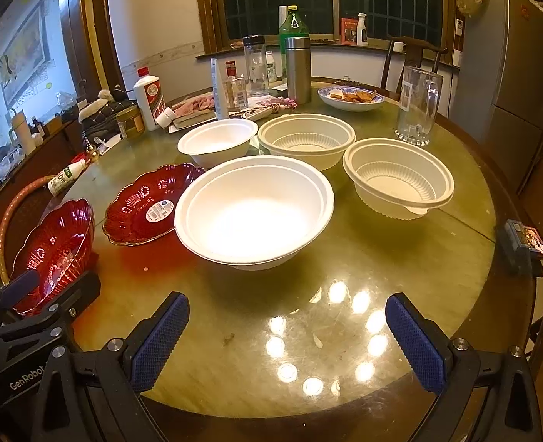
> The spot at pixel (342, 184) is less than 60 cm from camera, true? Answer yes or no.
yes
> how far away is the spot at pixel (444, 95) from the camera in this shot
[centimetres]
about 128.5 cm
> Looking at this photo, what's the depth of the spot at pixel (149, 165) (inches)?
about 18.6 in
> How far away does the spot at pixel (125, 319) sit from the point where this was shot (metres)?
about 0.232 m
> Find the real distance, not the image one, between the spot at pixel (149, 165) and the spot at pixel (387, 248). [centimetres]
about 49.2 cm
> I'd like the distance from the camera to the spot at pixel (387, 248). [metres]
about 0.268 m
